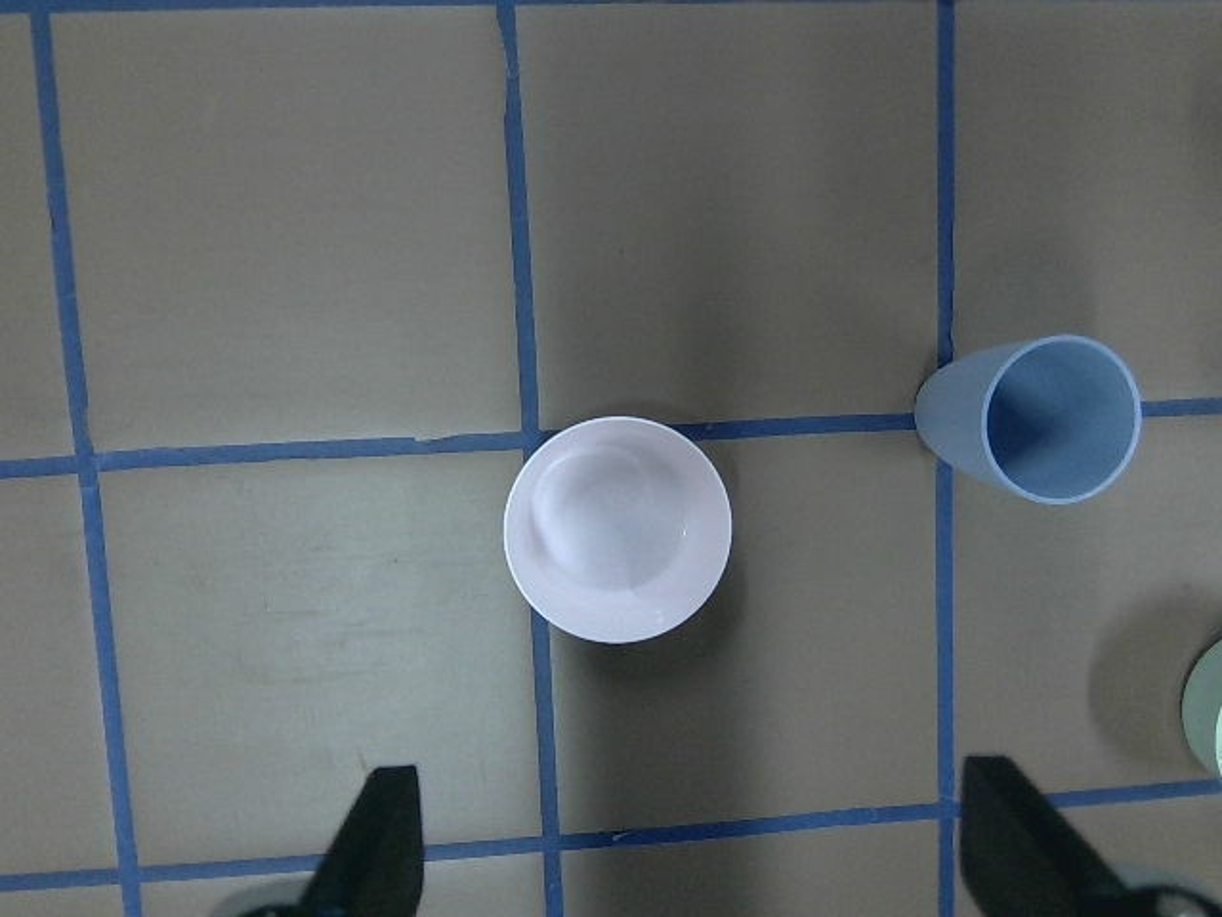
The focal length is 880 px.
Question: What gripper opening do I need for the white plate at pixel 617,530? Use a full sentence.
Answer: Edge to edge, the white plate at pixel 617,530 spans 12.0 centimeters.

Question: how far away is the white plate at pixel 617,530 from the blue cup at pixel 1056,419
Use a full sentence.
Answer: The distance from the blue cup at pixel 1056,419 to the white plate at pixel 617,530 is 24.4 centimeters.

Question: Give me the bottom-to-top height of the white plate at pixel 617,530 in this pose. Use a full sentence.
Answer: In this pose, the height of the white plate at pixel 617,530 is 3.4 centimeters.

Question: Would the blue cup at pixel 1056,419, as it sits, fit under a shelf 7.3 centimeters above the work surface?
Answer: No

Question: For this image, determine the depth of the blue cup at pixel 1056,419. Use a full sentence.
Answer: From the lens, the blue cup at pixel 1056,419 is about 46.9 centimeters away.

